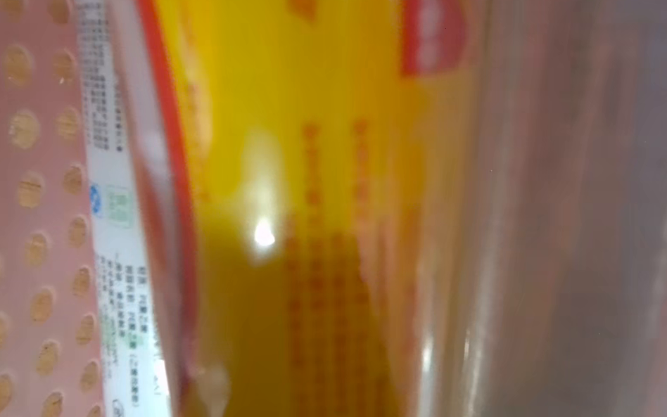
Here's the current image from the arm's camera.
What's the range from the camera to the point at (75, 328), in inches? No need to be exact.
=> 6 in
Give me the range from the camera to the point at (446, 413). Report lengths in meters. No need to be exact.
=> 0.07 m
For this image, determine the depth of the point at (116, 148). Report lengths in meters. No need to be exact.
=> 0.12 m
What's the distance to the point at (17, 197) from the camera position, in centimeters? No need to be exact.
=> 12 cm
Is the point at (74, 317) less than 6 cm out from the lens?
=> no
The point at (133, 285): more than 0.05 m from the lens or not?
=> yes
